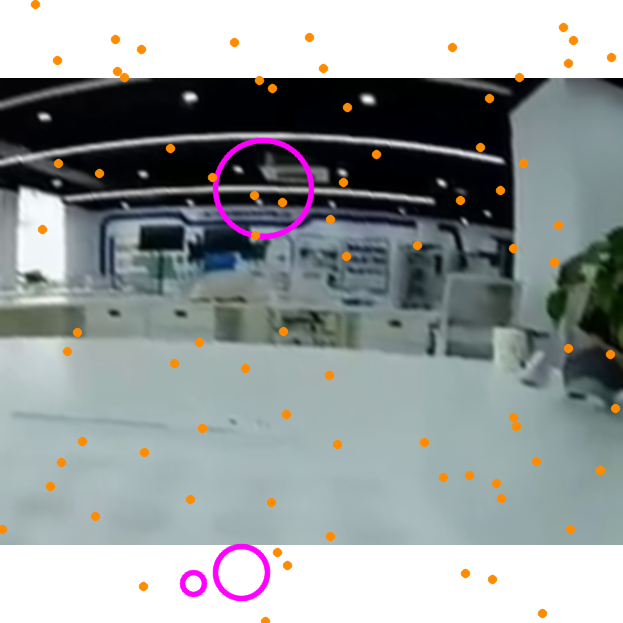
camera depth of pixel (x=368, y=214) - 647 cm
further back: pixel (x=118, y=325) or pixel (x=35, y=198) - Pixel (x=35, y=198)
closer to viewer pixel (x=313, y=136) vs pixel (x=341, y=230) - Pixel (x=313, y=136)
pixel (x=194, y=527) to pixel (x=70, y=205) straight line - 675 cm
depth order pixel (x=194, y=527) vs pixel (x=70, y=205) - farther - Pixel (x=70, y=205)
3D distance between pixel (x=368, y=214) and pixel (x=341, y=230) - 44 cm
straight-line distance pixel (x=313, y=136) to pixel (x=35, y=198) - 366 cm
